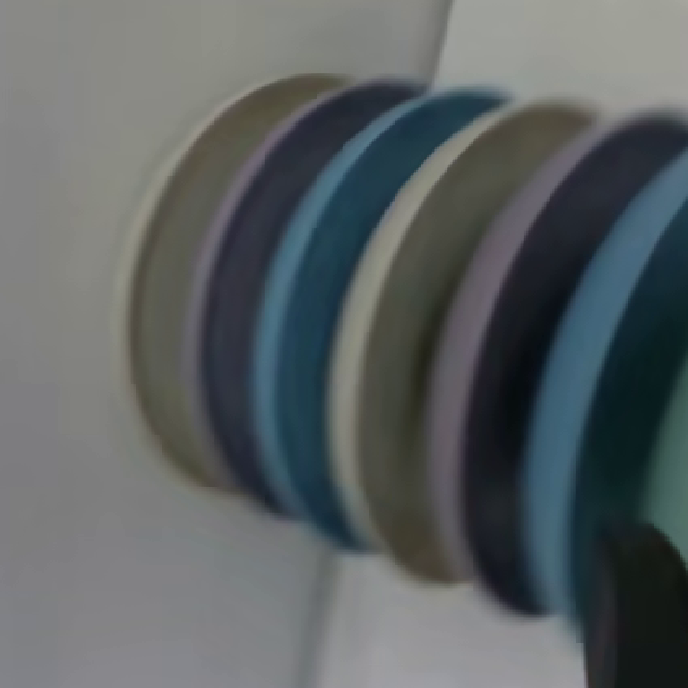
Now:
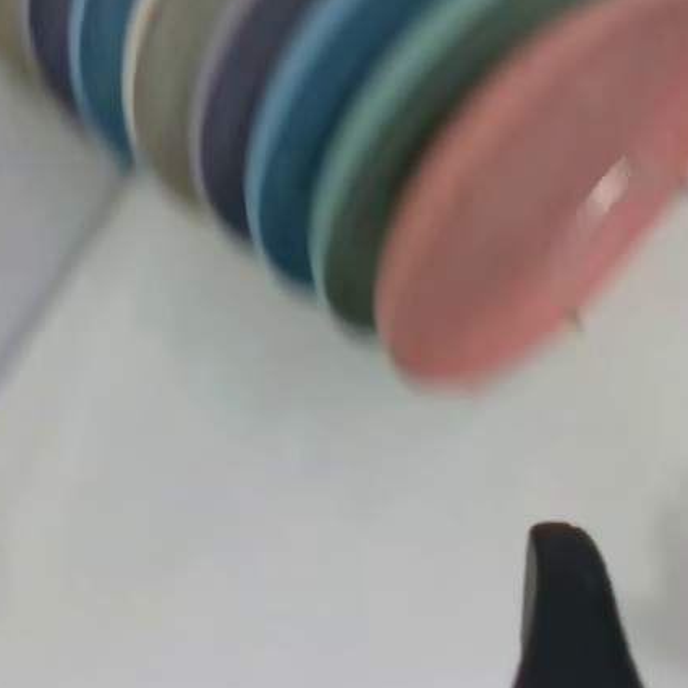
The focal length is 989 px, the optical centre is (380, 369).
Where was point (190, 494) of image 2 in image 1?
out of view
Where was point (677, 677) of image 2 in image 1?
out of view
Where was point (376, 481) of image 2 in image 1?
out of view
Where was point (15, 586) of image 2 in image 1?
out of view
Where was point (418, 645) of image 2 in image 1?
out of view
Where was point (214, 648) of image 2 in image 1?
out of view
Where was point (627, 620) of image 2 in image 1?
out of view
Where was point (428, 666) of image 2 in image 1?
out of view
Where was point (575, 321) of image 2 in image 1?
out of view
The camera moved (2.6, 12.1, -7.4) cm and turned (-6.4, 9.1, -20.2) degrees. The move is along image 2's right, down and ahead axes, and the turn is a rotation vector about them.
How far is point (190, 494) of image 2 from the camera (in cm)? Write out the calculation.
Match in image 1: out of view, so can't triangulate
Estimated depth ≈ 59.3 cm
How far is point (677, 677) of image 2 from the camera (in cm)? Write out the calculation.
Match in image 1: out of view, so can't triangulate
Estimated depth ≈ 48.3 cm
